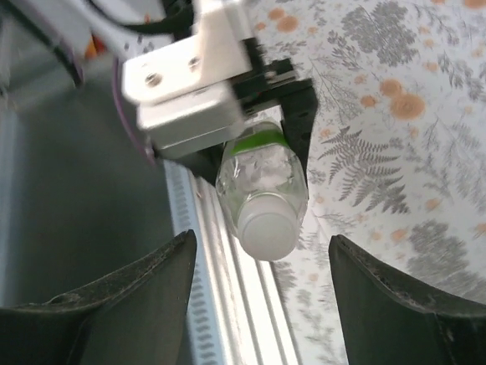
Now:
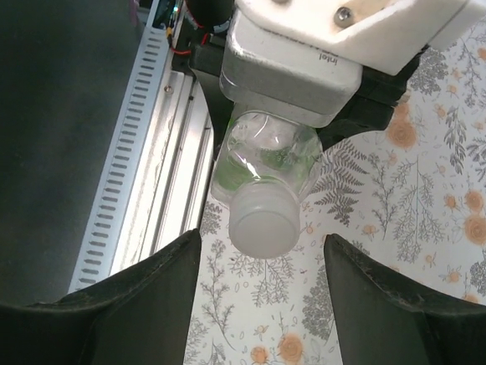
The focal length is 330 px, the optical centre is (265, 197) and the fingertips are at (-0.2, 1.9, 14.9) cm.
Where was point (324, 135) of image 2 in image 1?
[294, 140]
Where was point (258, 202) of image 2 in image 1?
[248, 213]
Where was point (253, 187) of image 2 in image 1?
[246, 206]
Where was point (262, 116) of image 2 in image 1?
[230, 160]
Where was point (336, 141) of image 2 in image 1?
[310, 140]
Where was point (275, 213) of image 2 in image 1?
[265, 214]
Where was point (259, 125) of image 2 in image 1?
[232, 166]
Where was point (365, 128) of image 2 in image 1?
[309, 114]
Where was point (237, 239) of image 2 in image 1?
[248, 249]
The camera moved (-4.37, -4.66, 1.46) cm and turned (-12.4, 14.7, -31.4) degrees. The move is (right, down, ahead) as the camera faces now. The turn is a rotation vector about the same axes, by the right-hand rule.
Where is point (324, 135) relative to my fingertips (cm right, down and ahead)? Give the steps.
In image 1: (294, 140)
Lens distortion: small
With the camera's turn undone = (294, 140) rotated by (12.4, -14.7, 31.4) degrees = (259, 68)
Parallax in y = 68 − 135 = -67 px
Pixels from centre = 68 − 197 = -129 px
Depth = (focal length × move down − pixels from centre × move ahead) ÷ parallax = (330 × (-4.66) − (-129) × 1.46) ÷ (-67) = (-1537.8 − (-188.34)) ÷ (-67) = -1349.46 ÷ (-67) = 20.1 cm
Right of the camera = (x − centre x) × depth ÷ focal length = (324 − 265) × 20.1 ÷ 330 = 3.6 cm
Down from the camera = (y − centre y) × depth ÷ focal length = (135 − 197) × 20.1 ÷ 330 = -3.8 cm
From the fingertips = (right, down, depth) − fingertips = (3.6, -3.8, 20.1) − (-0.2, 1.9, 14.9) = (3.8, -5.7, 5.2) cm
Between the fingers? no
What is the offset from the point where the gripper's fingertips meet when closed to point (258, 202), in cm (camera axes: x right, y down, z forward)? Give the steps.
In image 1: (248, 213)
Lens distortion: small
With the camera's turn undone = (248, 213) rotated by (12.4, -14.7, 31.4) degrees = (177, 107)
Parallax in y = 107 − 202 = -95 px
Pixels from centre = 107 − 197 = -90 px
Depth = (focal length × move down − pixels from centre × move ahead) ÷ parallax = (330 × (-4.66) − (-90) × 1.46) ÷ (-95) = (-1537.8 − (-131.4)) ÷ (-95) = -1406.4 ÷ (-95) = 14.8 cm
Right of the camera = (x − centre x) × depth ÷ focal length = (258 − 265) × 14.8 ÷ 330 = -0.3 cm
Down from the camera = (y − centre y) × depth ÷ focal length = (202 − 197) × 14.8 ÷ 330 = 0.2 cm
From the fingertips = (right, down, depth) − fingertips = (-0.3, 0.2, 14.8) − (-0.2, 1.9, 14.9) = (-0.1, -1.7, -0.1) cm
Between the fingers? maybe
